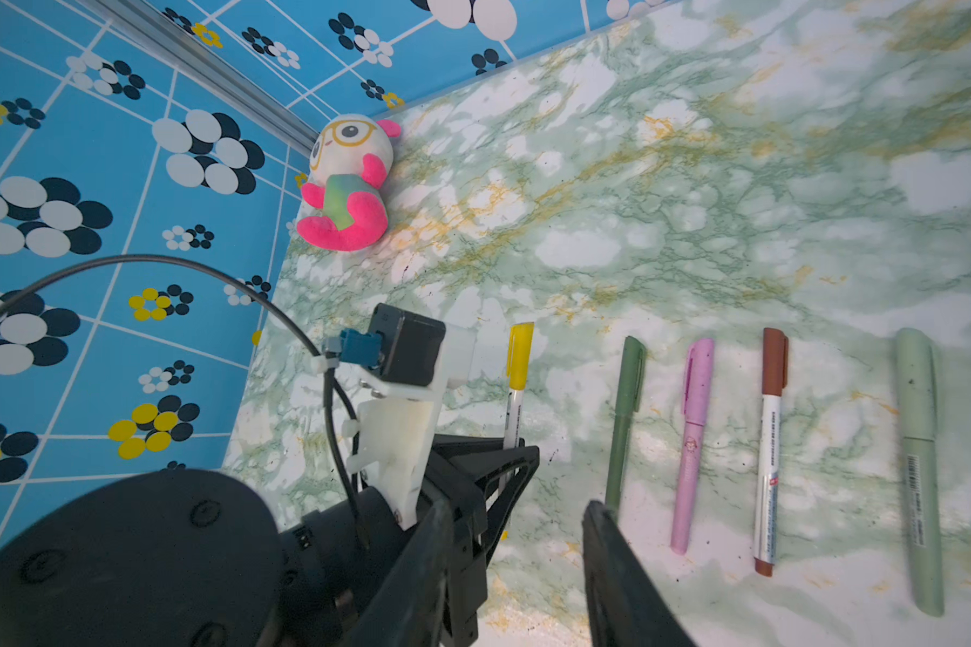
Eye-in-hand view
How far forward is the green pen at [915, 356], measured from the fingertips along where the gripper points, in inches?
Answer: 4.2
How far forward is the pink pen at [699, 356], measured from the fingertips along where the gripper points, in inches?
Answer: 6.1
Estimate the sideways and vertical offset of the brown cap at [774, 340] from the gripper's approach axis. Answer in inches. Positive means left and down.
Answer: -6.8, 1.3
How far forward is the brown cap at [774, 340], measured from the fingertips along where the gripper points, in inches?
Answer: 5.6
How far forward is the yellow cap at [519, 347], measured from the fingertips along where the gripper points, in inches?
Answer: 5.4
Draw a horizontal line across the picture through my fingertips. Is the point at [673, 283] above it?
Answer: yes
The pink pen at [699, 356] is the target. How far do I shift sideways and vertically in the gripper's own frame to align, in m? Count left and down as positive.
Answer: -0.134, 0.053
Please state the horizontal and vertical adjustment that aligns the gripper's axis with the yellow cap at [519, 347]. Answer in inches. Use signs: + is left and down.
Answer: -0.2, 1.4
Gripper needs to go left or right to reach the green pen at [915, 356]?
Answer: right
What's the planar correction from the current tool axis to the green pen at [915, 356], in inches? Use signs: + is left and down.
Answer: -8.9, 0.9
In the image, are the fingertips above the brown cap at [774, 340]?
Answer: no
